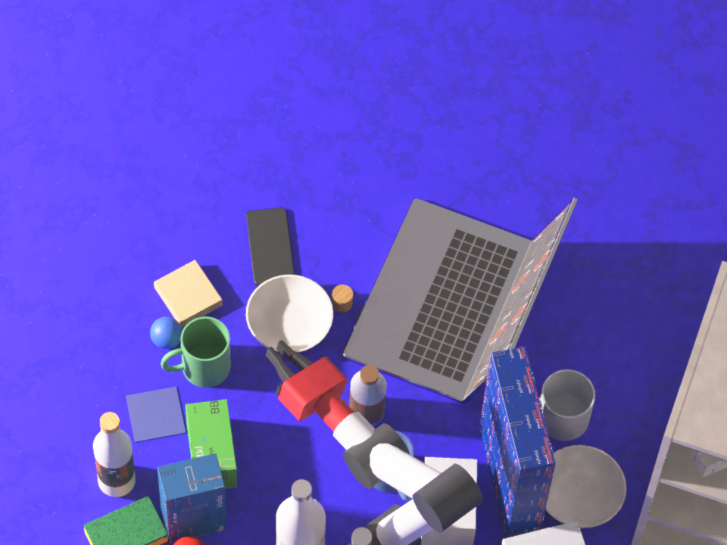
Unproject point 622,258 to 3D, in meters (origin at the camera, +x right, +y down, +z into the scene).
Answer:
(0.438, -0.024, 4.829)

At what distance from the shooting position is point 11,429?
4653 millimetres

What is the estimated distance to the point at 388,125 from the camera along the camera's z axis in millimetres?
4935

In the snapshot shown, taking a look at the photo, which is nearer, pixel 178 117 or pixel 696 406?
pixel 696 406

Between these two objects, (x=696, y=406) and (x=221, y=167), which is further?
(x=221, y=167)

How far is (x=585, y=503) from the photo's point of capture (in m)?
4.617

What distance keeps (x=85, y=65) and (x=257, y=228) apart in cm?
44.3

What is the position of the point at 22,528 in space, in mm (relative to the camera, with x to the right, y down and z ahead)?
(-546, 410, 4574)

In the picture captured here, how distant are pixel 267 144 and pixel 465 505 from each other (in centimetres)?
104.0

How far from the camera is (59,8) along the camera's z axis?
5.025 m

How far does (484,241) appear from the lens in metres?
4.822

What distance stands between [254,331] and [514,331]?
17.85 inches

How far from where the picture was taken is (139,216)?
190.54 inches

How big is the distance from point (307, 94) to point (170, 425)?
66.9 cm

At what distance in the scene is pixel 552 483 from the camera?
462.7 centimetres

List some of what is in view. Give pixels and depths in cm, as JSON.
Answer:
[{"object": "bowl", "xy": [289, 312], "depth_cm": 475.9}, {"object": "box", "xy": [192, 497], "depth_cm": 442.8}]

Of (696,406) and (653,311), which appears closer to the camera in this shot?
(696,406)

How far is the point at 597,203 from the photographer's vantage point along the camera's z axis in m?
4.875
